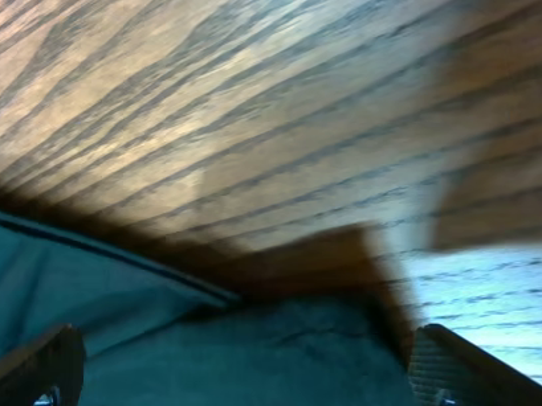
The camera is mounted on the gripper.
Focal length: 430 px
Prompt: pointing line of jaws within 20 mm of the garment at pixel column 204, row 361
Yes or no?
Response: No.

